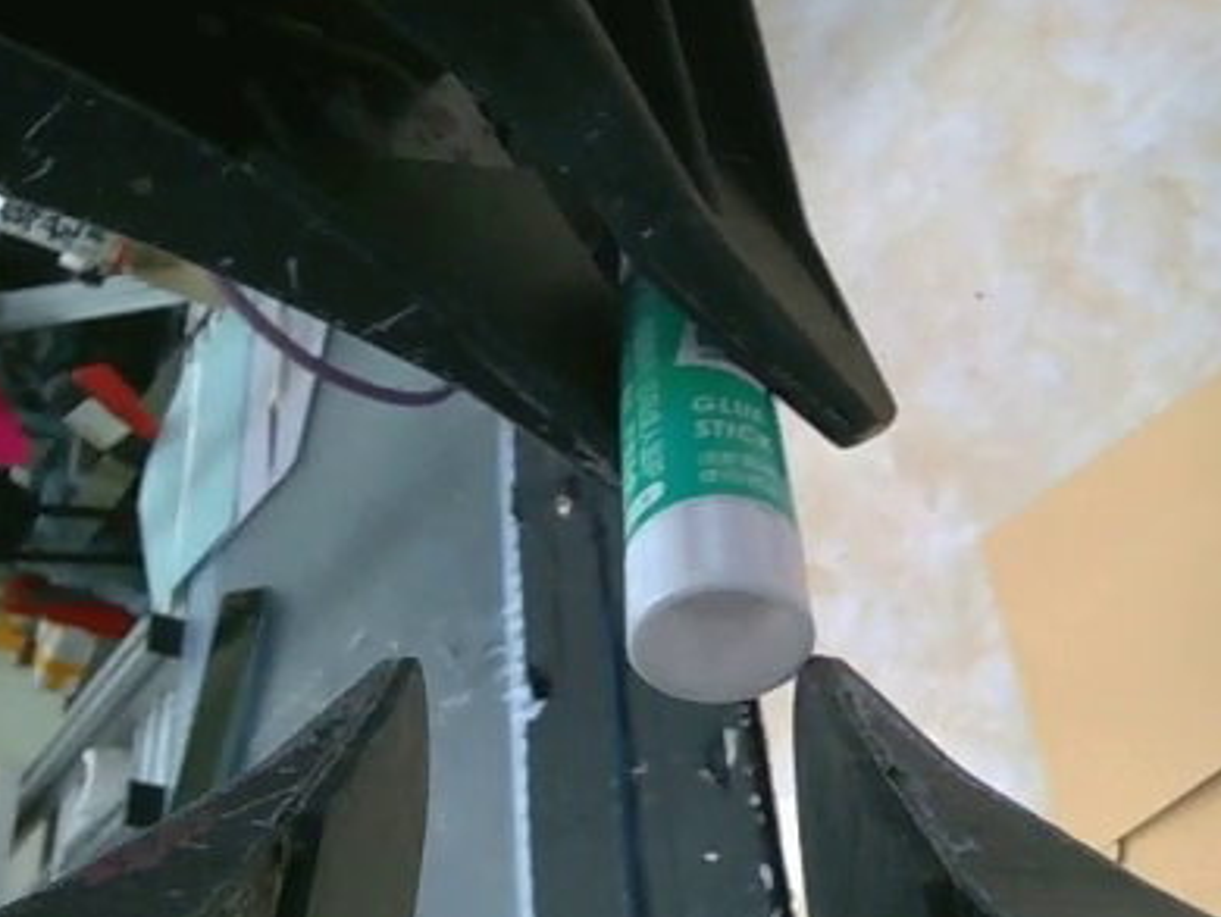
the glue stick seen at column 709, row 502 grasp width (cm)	2
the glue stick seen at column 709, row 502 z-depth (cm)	14
